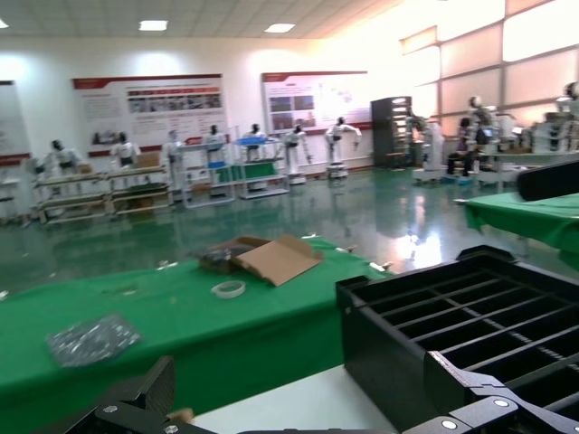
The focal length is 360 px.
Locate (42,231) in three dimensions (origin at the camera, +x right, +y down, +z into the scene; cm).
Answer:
(-389.5, 25.1, 560.8)

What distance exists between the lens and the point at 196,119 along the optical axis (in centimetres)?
748.4

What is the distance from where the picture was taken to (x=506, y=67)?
6.372 metres

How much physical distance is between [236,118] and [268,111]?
2.352ft

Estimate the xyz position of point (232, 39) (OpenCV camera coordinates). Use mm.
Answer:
(-1148, -3733, 7487)

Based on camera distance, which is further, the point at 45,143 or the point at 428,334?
the point at 45,143

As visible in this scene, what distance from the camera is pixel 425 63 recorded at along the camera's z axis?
308.40 inches

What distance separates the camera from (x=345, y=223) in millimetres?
4377

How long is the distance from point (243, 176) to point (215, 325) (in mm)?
5886

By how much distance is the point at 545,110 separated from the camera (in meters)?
5.916

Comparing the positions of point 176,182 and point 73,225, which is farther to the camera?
point 176,182

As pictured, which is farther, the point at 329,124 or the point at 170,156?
the point at 329,124

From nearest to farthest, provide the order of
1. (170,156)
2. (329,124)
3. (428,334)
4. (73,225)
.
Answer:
(428,334), (73,225), (170,156), (329,124)

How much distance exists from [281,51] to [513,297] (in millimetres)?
8152

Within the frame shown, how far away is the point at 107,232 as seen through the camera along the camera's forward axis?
5183mm

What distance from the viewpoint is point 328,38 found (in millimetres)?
8027

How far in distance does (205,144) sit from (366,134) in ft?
12.962

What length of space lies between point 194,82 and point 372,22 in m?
3.917

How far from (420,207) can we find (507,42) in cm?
392.9

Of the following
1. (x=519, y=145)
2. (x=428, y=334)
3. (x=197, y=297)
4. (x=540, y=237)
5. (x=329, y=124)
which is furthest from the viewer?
(x=329, y=124)

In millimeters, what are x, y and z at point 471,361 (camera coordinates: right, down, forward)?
(235, 186, 448)

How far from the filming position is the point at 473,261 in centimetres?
65.6

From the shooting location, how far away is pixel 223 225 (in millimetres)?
4969
